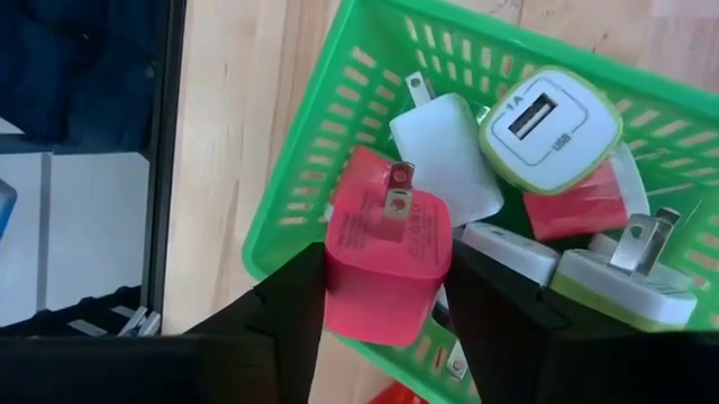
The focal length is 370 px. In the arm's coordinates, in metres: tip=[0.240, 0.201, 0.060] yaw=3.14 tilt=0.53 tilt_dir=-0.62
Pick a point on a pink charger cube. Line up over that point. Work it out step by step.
Pink charger cube: at (387, 253)
Where the gripper would land: (394, 261)
Gap right in the image ≈ 0.003 m
Gap up in the image ≈ 0.006 m
Image right, in the arm's axes = (cos(yaw), sin(yaw)) = (cos(3.14), sin(3.14)) = (-1.000, 0.002)
Image up, in the arm's axes = (-sin(yaw), cos(yaw)) = (-0.002, -1.000)
Move = gap right × image right + gap up × image up = 0.003 × (-1.000, 0.002) + 0.006 × (-0.002, -1.000) = (-0.003, -0.006) m
Goal = tip + move = (0.240, 0.201) + (-0.003, -0.006) = (0.237, 0.195) m
Length of the move = √((-0.003)² + (-0.006)²) = 0.007 m
Lined up to begin with (within 0.02 m)? 0.007 < 0.02, so yes
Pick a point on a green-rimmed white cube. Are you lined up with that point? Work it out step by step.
Green-rimmed white cube: at (552, 118)
Where the gripper would land: (394, 261)
Gap right in the image ≈ 0.041 m
Gap up in the image ≈ 0.043 m
Image right, in the arm's axes = (cos(yaw), sin(yaw)) = (cos(3.14), sin(3.14)) = (-1.000, 0.002)
Image up, in the arm's axes = (-sin(yaw), cos(yaw)) = (-0.002, -1.000)
Move = gap right × image right + gap up × image up = 0.041 × (-1.000, 0.002) + 0.043 × (-0.002, -1.000) = (-0.041, -0.043) m
Goal = tip + move = (0.240, 0.201) + (-0.041, -0.043) = (0.199, 0.158) m
Length of the move = √((-0.041)² + (-0.043)²) = 0.059 m
Lined up (within 0.02 m)? 0.059 ≥ 0.02, so no
